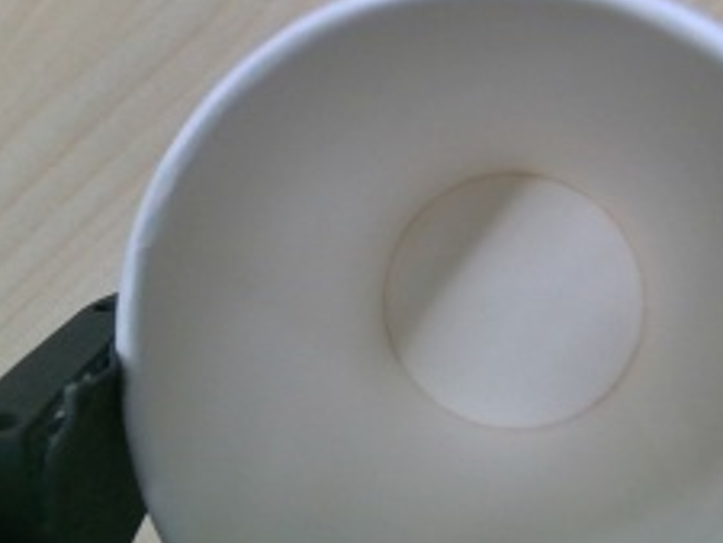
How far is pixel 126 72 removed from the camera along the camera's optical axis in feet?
0.60

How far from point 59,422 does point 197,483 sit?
0.02 metres

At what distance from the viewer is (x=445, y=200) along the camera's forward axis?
14.2 cm

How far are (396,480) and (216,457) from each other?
0.104 ft

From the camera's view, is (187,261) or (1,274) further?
(1,274)

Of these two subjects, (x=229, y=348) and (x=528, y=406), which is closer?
(x=229, y=348)

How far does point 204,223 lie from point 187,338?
0.01 meters

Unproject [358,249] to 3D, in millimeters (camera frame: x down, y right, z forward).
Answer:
(-4, 0, 117)

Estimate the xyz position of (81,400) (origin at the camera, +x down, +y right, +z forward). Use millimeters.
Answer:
(12, -27, 68)

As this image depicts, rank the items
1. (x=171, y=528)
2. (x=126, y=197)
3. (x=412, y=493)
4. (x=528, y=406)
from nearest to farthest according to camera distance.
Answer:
(x=171, y=528) < (x=412, y=493) < (x=528, y=406) < (x=126, y=197)

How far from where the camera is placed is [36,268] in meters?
0.18

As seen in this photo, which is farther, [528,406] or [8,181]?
[8,181]

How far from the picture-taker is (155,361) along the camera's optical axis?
0.253 ft

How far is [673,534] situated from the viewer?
3.21 inches

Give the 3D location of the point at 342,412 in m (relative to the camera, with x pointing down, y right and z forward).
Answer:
(0.022, -0.003, 0.109)

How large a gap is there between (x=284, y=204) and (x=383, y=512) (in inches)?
1.78

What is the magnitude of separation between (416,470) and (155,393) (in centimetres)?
4.8

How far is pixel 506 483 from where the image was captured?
0.354ft

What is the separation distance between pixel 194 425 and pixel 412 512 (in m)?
0.04

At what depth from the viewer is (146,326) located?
0.247 ft

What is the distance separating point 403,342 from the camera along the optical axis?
0.14 metres

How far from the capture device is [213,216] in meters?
0.08

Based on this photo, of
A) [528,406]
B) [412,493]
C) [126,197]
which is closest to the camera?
[412,493]
